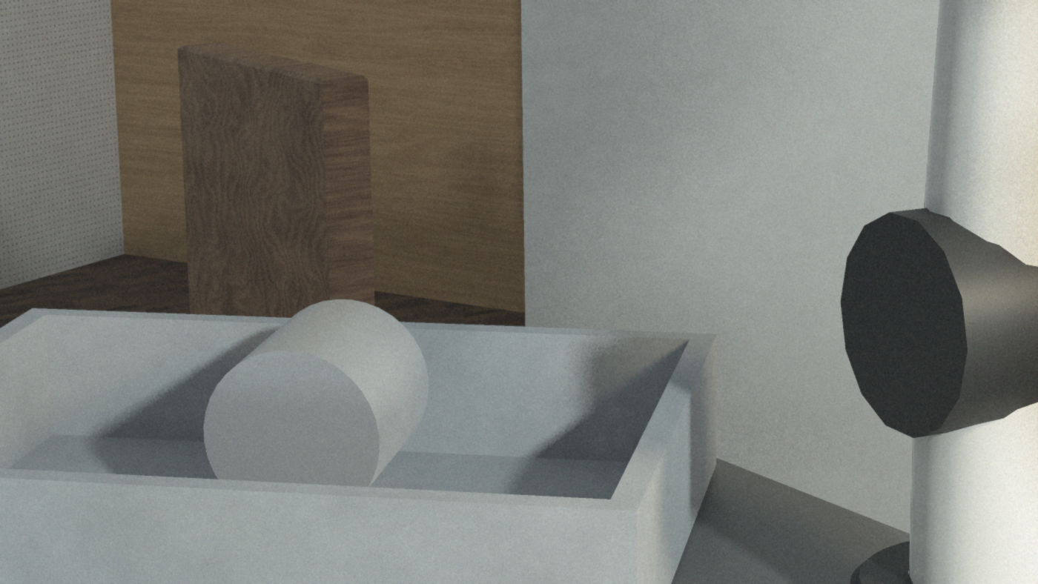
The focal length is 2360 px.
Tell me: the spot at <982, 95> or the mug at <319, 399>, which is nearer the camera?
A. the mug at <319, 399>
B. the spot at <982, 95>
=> B
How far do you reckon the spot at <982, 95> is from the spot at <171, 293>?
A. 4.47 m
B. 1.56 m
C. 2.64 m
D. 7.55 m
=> A
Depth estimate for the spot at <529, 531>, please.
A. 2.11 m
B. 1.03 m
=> B
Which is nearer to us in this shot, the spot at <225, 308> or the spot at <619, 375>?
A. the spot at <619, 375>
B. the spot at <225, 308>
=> A
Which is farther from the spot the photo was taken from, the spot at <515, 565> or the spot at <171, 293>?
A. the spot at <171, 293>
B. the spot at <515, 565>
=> A
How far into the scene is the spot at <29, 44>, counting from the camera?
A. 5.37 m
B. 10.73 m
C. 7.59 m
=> A
